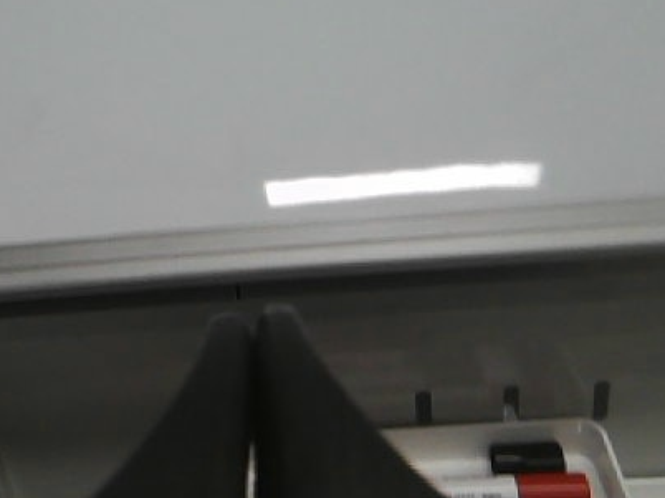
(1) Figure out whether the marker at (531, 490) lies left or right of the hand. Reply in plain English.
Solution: The marker at (531, 490) is positioned to the gripper's right.
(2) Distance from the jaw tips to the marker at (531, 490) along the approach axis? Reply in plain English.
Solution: The approach depth from the fingertips to the marker at (531, 490) is about 7.2 inches.
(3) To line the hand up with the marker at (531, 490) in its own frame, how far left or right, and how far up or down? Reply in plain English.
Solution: The sideways and vertical offset from the gripper's axis to the marker at (531, 490) is 4.8 inches right and 7.7 inches down.
